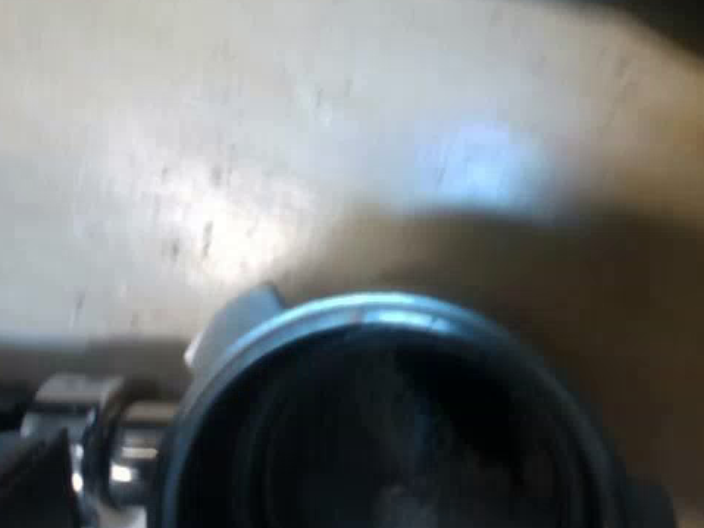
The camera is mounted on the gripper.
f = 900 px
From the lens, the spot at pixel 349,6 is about 0.134 m away.
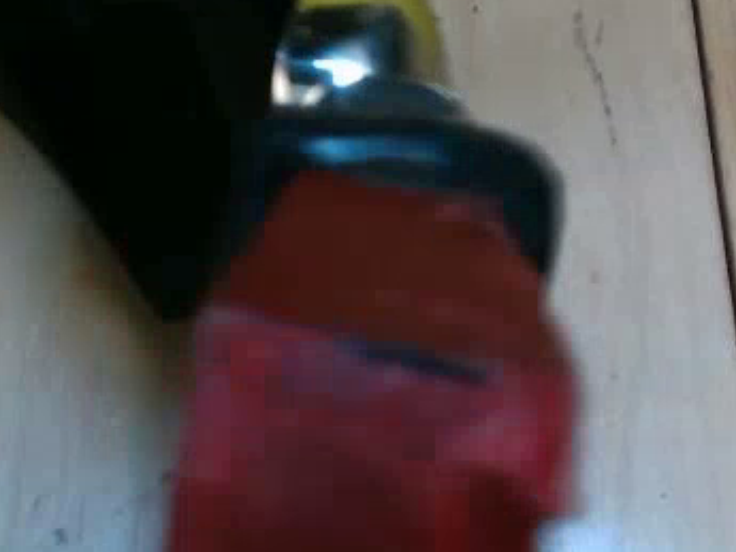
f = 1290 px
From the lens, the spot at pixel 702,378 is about 0.227 m away.
